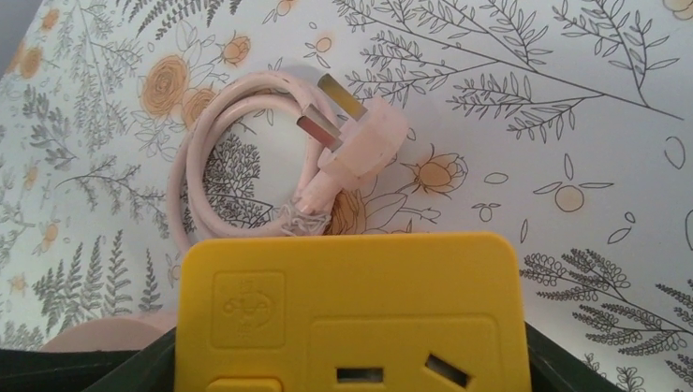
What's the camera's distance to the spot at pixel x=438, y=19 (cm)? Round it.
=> The spot at pixel x=438, y=19 sits about 17 centimeters away.
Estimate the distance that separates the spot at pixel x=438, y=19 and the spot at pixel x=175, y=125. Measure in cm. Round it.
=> Looks like 16 centimeters.
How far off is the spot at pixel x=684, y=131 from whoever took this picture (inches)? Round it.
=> It's roughly 5 inches from the lens.
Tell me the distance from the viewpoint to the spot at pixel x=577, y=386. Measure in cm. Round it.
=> The spot at pixel x=577, y=386 sits about 6 centimeters away.
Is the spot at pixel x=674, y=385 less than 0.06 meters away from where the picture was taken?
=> no
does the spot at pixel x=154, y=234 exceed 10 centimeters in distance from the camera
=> yes
